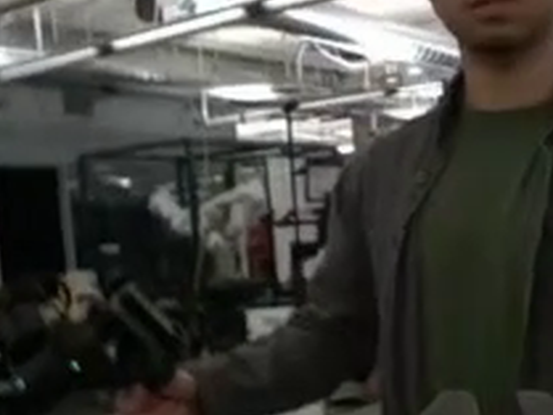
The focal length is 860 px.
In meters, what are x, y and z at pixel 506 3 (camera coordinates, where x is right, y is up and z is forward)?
(0.235, 0.208, 0.869)

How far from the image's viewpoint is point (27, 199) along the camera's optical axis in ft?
17.77

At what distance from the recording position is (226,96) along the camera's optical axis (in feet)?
17.94

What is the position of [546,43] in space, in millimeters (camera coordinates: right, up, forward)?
(286, 175, 893)

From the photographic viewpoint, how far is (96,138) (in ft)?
18.03

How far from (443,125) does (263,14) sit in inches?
169.22

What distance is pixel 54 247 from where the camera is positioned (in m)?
5.37

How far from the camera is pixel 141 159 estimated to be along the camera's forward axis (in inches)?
212.07

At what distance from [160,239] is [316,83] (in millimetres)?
1339

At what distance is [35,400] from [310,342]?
1.114ft

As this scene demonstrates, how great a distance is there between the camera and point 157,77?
5.51 meters

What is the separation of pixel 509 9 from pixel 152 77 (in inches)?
188.04

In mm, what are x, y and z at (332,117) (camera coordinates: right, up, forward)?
(357, 547, 5381)

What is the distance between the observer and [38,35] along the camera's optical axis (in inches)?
217.56

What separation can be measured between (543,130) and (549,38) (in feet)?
0.35

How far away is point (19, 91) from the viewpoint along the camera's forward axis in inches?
218.61

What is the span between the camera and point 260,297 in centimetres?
467.0

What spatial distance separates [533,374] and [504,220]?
0.16 m
